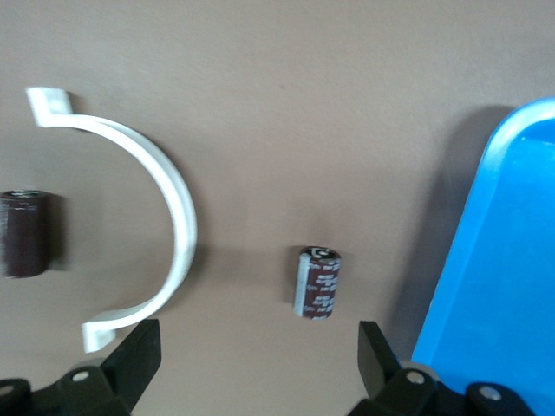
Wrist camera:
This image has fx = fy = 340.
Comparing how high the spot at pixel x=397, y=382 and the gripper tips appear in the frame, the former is lower.
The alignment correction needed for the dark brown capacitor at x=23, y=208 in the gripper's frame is 174 mm to the left and 58 mm up.
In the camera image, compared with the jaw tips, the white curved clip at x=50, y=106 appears higher.
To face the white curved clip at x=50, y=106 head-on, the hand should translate 145 mm to the left and 128 mm up.
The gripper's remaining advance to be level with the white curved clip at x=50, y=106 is 72 mm.
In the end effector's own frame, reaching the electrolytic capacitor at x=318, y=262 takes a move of 36 mm to the right, 22 mm up and 67 mm forward.
